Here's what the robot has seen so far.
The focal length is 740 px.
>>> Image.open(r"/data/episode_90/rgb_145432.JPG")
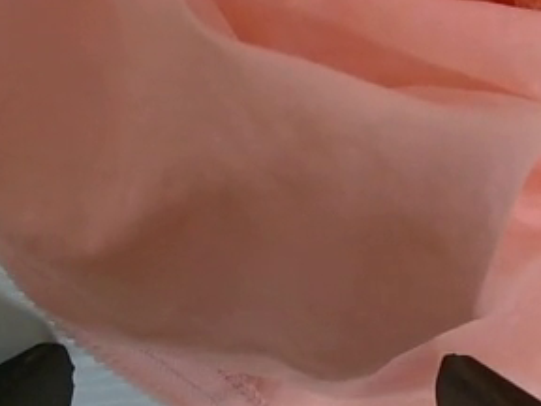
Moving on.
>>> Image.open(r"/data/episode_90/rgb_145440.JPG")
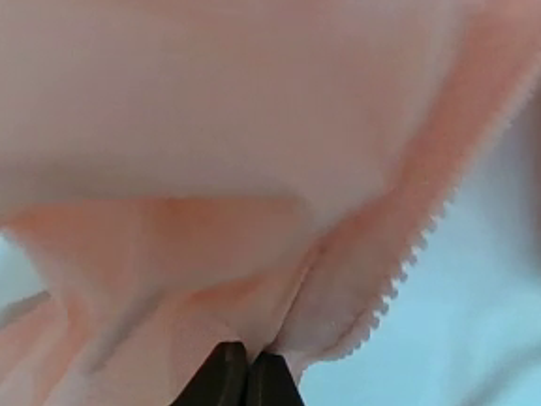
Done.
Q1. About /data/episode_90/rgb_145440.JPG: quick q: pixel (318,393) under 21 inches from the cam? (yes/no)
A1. Yes.

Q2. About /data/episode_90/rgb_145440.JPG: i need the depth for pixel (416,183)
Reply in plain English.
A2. The range from the camera to pixel (416,183) is 6.5 inches.

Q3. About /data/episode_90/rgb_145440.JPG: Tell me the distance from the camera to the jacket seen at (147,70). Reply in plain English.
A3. Seen from the camera, the jacket seen at (147,70) lies at a depth of 5.3 inches.

